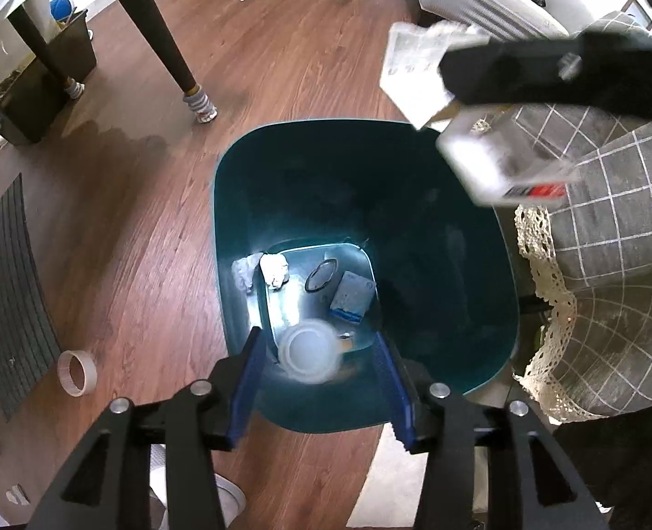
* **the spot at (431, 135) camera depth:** 22.7 centimeters
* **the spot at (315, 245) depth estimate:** 47.1 centimeters
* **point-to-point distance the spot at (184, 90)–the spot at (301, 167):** 37.6 centimeters
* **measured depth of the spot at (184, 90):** 41.6 centimeters
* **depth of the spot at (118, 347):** 38.5 centimeters
